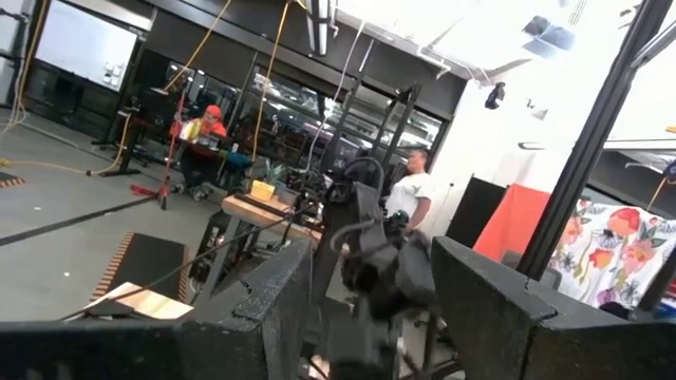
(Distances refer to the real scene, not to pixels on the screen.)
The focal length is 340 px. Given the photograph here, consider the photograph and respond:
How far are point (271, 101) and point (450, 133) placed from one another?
2.66 metres

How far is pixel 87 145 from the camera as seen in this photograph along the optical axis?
14.628 feet

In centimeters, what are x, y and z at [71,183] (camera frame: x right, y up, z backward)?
(-265.3, 9.8, -331.3)

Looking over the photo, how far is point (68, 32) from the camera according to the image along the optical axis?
4345 mm

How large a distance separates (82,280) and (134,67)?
3.53 m

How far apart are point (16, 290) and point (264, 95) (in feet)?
11.95

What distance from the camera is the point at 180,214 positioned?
372.8cm

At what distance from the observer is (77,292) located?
1.90 m

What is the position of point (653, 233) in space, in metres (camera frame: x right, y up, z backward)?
(2.173, -0.284, -2.353)

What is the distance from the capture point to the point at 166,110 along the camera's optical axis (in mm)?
3957

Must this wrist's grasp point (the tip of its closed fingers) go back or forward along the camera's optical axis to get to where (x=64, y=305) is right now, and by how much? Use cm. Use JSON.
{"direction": "forward", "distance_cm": 166.6}

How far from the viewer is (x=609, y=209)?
9.076 ft

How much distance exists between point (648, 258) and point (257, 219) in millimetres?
2645

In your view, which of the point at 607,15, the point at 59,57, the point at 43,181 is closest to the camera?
the point at 607,15

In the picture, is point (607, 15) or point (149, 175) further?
point (149, 175)

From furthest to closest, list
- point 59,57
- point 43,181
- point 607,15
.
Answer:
point 59,57
point 43,181
point 607,15

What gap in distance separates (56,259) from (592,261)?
151.63 inches

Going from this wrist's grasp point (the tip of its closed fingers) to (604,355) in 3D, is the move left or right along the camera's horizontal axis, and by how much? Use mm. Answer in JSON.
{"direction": "right", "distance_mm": 25}

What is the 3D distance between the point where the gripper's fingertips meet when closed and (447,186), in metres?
5.30

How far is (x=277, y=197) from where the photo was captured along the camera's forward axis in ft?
8.50

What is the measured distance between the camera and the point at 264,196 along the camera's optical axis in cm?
247.3

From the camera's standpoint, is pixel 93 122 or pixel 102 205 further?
pixel 93 122

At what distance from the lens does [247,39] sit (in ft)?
15.31

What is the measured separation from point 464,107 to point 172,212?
416.5 centimetres

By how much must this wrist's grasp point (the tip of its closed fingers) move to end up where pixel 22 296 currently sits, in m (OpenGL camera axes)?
(-1.638, -0.507, -1.616)

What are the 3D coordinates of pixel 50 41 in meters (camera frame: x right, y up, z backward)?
(-3.734, 1.942, -4.328)

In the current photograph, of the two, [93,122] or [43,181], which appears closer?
[43,181]
